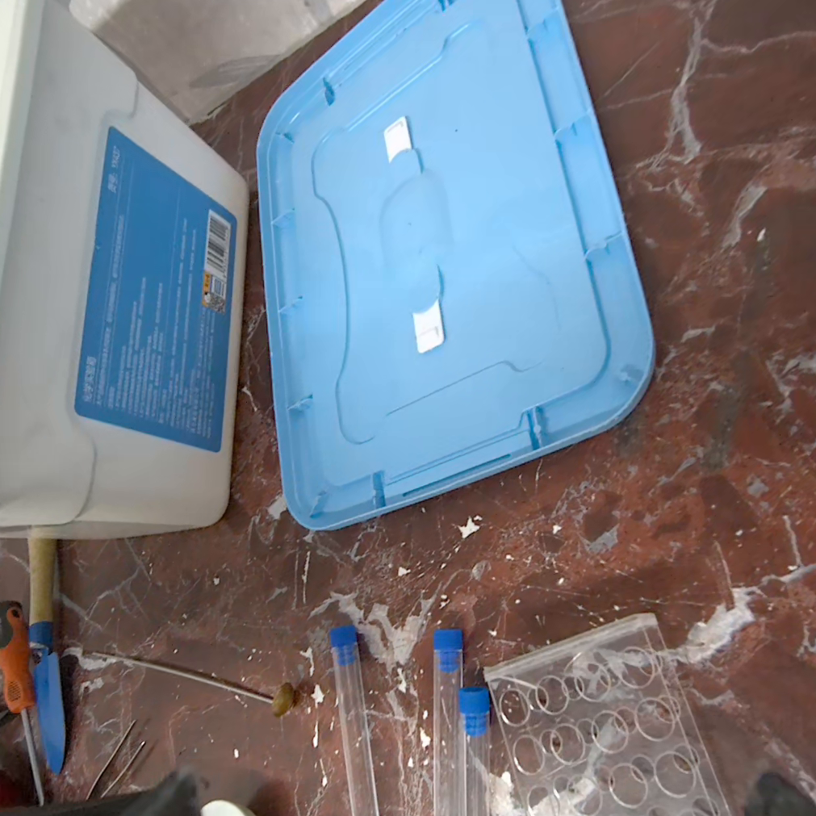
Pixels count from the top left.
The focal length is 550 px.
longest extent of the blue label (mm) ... 180
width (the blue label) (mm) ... 98
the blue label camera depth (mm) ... 379
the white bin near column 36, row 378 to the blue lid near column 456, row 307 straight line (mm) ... 234
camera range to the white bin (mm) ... 296
